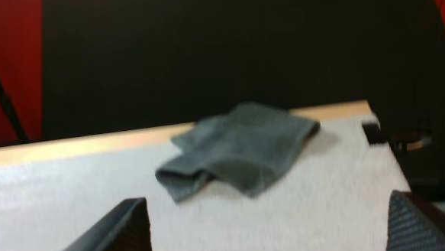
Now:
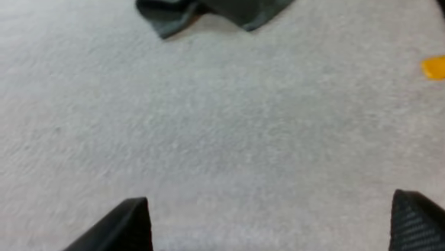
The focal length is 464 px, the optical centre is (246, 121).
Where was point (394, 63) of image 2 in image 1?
[372, 230]
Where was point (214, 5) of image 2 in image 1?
[222, 175]
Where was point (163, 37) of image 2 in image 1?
[177, 201]
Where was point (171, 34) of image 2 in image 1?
[183, 198]
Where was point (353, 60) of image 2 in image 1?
[337, 226]
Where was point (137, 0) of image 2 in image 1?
[158, 171]
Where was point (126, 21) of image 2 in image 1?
[145, 187]
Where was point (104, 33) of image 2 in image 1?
[126, 196]
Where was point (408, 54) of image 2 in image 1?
[383, 223]
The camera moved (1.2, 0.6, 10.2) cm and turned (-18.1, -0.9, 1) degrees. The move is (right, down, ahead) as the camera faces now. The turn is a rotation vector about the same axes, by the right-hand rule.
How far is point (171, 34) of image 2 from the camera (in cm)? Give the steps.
Match in image 1: (183, 198)
Lens distortion: small
With the camera's turn undone = (183, 198) rotated by (18.1, 0.9, -1) degrees = (191, 51)
Shift in x = 191 − 171 = 20 px
Pixels from centre = 191 − 246 = -55 px
Depth = (focal length × move right − pixels from centre × move ahead) ÷ shift = (464 × 1.2 − (-55) × 10.2) ÷ 20 = (556.8 − (-561)) ÷ 20 = 1117.8 ÷ 20 = 55.9 cm
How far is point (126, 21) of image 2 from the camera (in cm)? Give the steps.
Match in image 1: (145, 187)
Lens distortion: small
With the camera's turn undone = (145, 187) rotated by (18.1, 0.9, -1) degrees = (152, 41)
Shift in x = 152 − 126 = 26 px
Pixels from centre = 152 − 246 = -94 px
Depth = (focal length × move right − pixels from centre × move ahead) ÷ shift = (464 × 1.2 − (-94) × 10.2) ÷ 26 = (556.8 − (-958.8)) ÷ 26 = 1515.6 ÷ 26 = 58.3 cm
